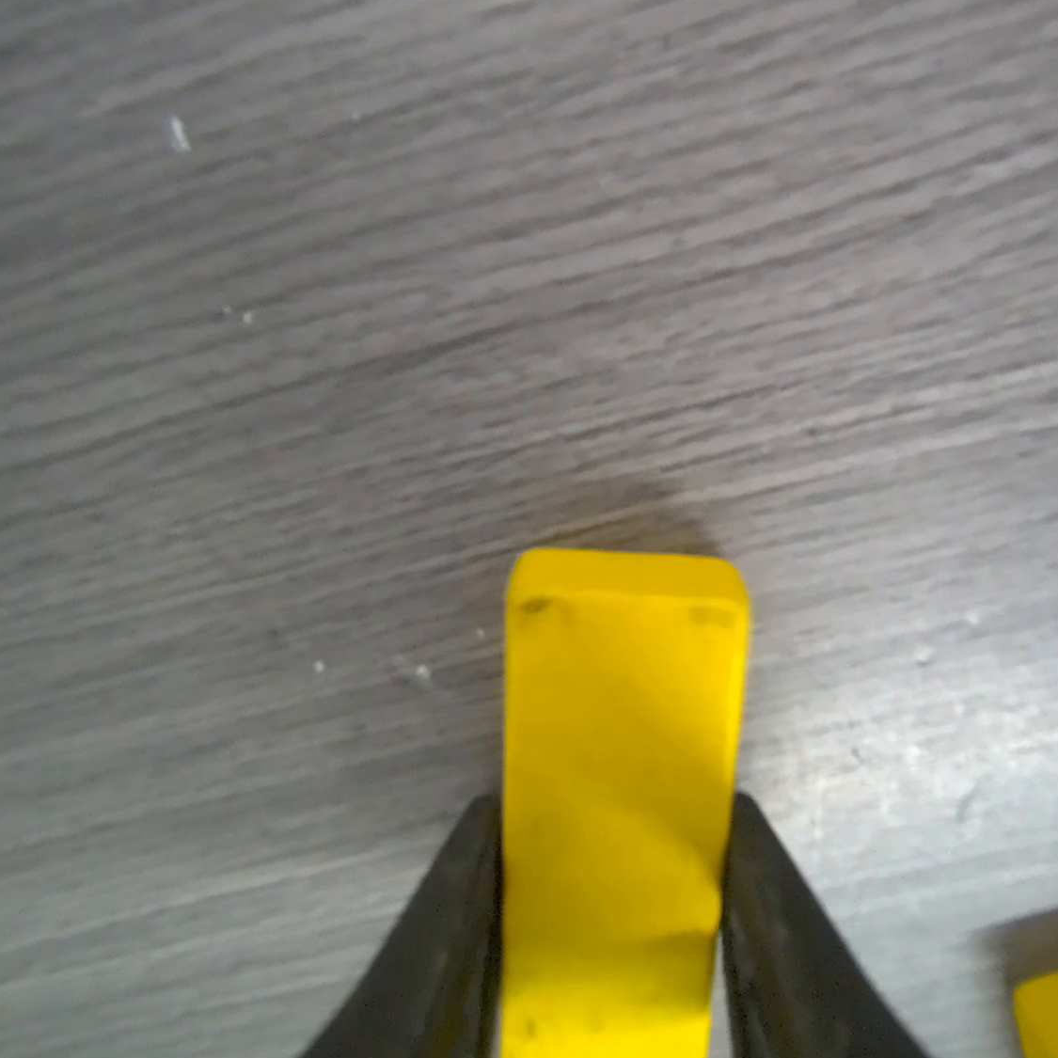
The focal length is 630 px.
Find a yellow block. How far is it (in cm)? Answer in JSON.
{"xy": [598, 647], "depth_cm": 7.4}
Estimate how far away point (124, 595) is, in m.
0.090
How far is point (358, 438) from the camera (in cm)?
8.5
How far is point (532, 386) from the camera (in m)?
0.084
